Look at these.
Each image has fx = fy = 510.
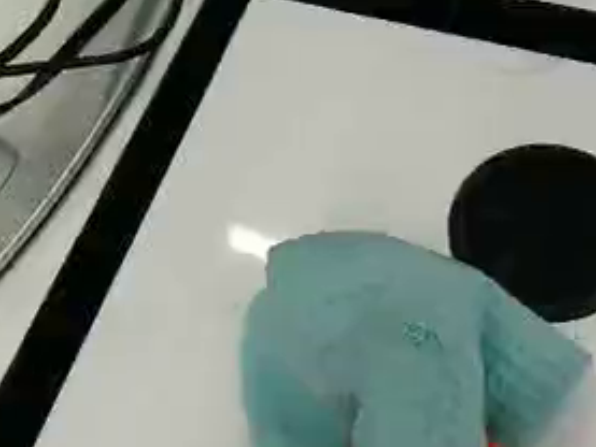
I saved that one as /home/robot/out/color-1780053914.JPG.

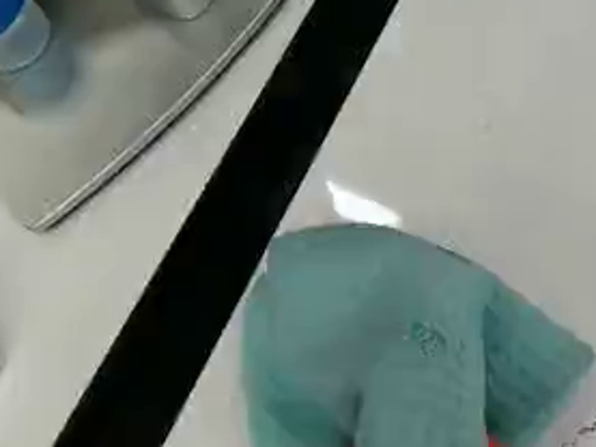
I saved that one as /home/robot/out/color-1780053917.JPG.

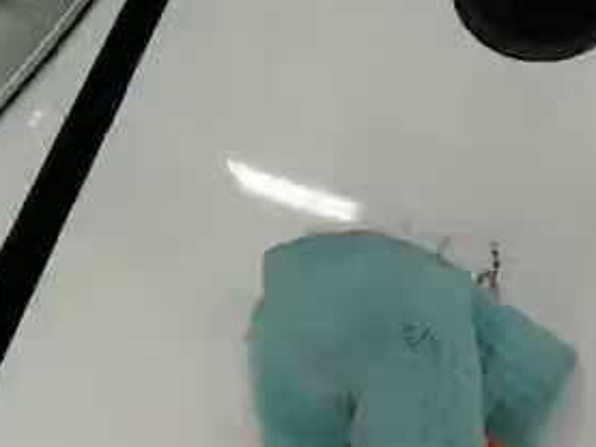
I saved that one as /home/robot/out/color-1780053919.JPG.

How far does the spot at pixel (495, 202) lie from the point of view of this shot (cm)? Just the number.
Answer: 23.7
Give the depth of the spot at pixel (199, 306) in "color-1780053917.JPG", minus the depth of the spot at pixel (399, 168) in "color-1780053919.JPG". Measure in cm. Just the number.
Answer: 4.1
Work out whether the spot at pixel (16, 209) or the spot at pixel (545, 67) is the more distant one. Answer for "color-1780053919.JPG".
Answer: spot at pixel (16, 209)
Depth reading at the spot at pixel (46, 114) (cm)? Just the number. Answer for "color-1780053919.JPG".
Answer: 39.0
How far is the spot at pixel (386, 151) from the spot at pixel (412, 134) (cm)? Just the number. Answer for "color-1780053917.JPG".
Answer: 1.5
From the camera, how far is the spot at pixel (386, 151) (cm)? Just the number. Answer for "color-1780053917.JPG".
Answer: 25.1
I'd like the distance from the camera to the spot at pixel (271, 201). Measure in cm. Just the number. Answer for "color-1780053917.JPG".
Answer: 31.4
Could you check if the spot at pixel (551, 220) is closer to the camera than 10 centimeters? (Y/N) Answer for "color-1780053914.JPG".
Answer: N.
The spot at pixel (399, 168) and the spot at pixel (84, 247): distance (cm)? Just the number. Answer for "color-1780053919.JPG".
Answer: 15.5
